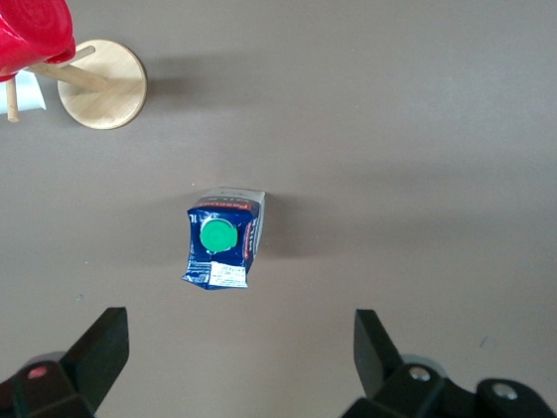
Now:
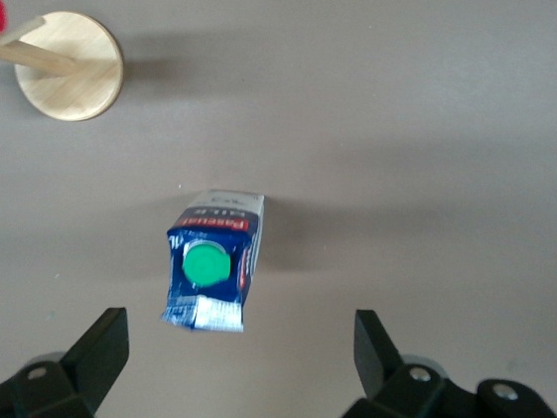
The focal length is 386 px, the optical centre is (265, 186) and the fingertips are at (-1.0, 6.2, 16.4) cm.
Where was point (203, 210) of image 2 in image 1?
[214, 198]
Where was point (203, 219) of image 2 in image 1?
[215, 203]
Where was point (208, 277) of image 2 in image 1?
[220, 246]
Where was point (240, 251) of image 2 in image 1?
[245, 225]
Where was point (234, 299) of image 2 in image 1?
[240, 263]
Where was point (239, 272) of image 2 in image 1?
[244, 244]
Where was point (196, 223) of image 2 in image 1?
[209, 205]
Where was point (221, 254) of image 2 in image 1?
[230, 228]
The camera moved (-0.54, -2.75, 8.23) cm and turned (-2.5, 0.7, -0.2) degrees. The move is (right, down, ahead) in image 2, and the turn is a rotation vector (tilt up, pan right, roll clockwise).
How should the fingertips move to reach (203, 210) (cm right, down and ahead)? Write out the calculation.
Match in image 1: (214, 198)
Lens distortion: small
With the camera's turn undone = (214, 198) rotated by (2.5, -0.7, 0.2) degrees = (209, 181)
Disparity in y = 181 - 210 = -29 px
Pixels from centre = 181 - 186 = -5 px
Depth = (focal length · move down - pixels from centre · move ahead) / disparity = (386 · (-2.75) - (-5) · 8.23) / (-29) = (-1061.5 - (-41.15)) / (-29) = -1020.35 / (-29) = 35.2 cm
Right of the camera = (x - centre x) · depth / focal length = (203 - 265) · 35.2 / 386 = -5.7 cm
Down from the camera = (y - centre y) · depth / focal length = (210 - 186) · 35.2 / 386 = 2.2 cm
From the fingertips = (right, down, depth) - fingertips = (-5.7, 2.2, 35.2) - (-1.0, 6.2, 16.4) = (-4.7, -4.0, 18.8) cm
If I closed now, would that point be between the fingertips? no
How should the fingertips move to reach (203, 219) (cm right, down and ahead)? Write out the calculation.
Match in image 1: (215, 203)
Lens distortion: small
With the camera's turn undone = (215, 203) rotated by (2.5, -0.7, 0.2) degrees = (210, 186)
Disparity in y = 186 - 219 = -33 px
Pixels from centre = 186 - 186 = 0 px
Depth = (focal length · move down - pixels from centre · move ahead) / disparity = (386 · (-2.75) - 0 · 8.23) / (-33) = (-1061.5 - 0) / (-33) = -1061.5 / (-33) = 32.2 cm
Right of the camera = (x - centre x) · depth / focal length = (203 - 265) · 32.2 / 386 = -5.2 cm
Down from the camera = (y - centre y) · depth / focal length = (219 - 186) · 32.2 / 386 = 2.8 cm
From the fingertips = (right, down, depth) - fingertips = (-5.2, 2.8, 32.2) - (-1.0, 6.2, 16.4) = (-4.2, -3.4, 15.8) cm
If I closed now, would that point be between the fingertips? no
